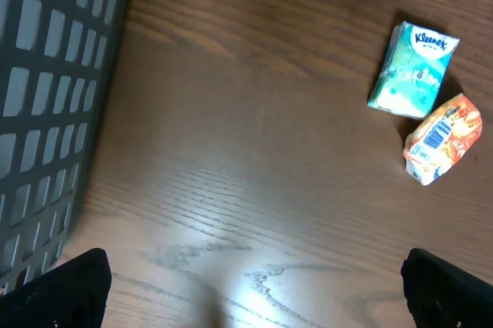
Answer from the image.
- What's the teal Kleenex pack @ (421, 49)'s width? Measure in mm. Return JSON.
- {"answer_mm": 50}
- Depth reading at the teal Kleenex pack @ (421, 49)? Measure in mm. Return JSON.
- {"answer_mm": 257}
- Along its longest axis, how long is the teal Kleenex pack @ (421, 49)? Measure in mm. Return JSON.
- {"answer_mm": 74}
